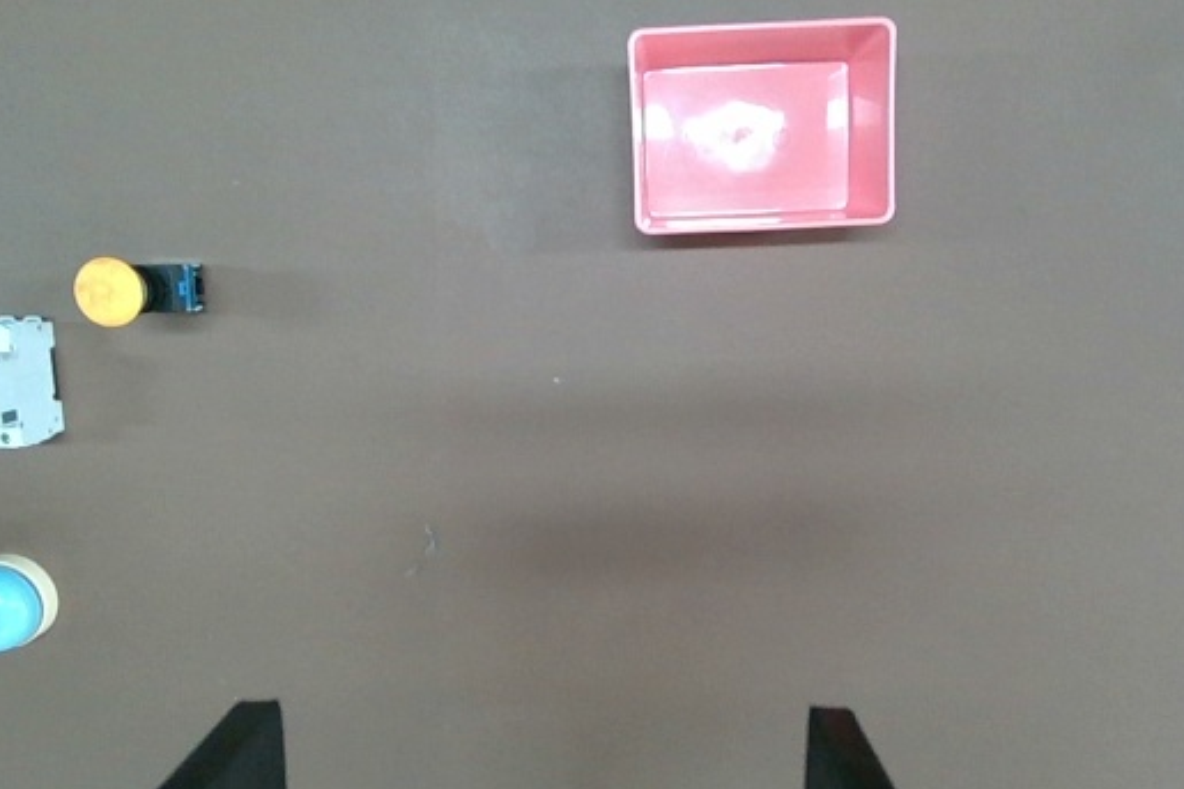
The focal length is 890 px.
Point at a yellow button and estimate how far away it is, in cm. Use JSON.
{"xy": [109, 286], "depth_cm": 49.4}
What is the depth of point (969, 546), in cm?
60.0
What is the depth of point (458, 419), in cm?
58.6
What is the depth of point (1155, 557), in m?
0.601
